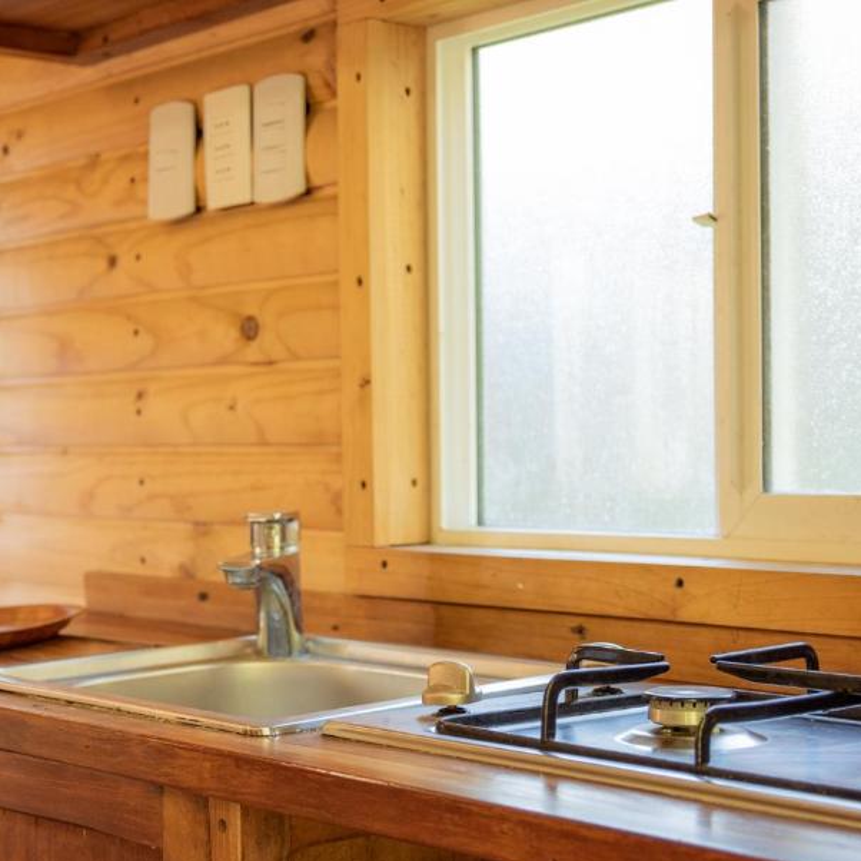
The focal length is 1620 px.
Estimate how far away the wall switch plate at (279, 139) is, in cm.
230.5
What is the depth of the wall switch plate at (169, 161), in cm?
247.7
